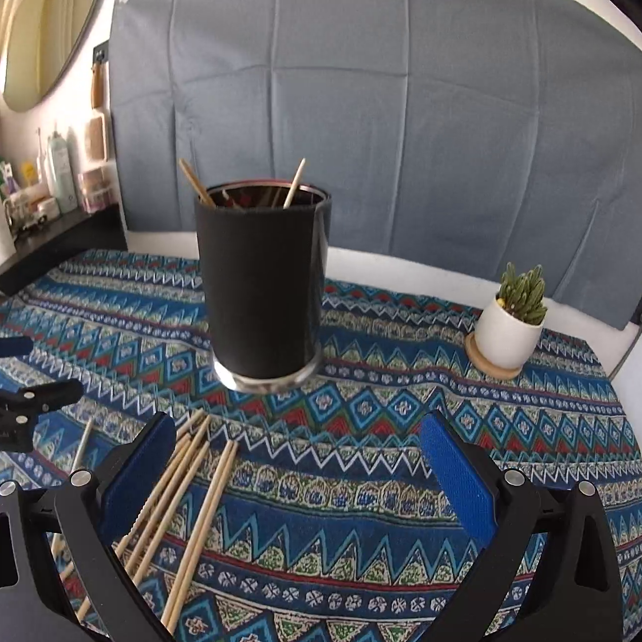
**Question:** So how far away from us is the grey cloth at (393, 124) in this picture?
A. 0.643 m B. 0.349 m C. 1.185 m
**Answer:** B

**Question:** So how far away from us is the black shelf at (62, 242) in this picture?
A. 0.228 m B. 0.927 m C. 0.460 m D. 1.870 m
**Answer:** C

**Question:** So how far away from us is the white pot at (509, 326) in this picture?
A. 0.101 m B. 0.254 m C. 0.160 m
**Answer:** B

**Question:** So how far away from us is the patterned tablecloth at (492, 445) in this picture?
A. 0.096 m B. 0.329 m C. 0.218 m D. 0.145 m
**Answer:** C

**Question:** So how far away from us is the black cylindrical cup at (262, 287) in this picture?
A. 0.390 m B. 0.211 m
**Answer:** B

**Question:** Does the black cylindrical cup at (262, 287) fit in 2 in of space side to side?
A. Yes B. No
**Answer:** B

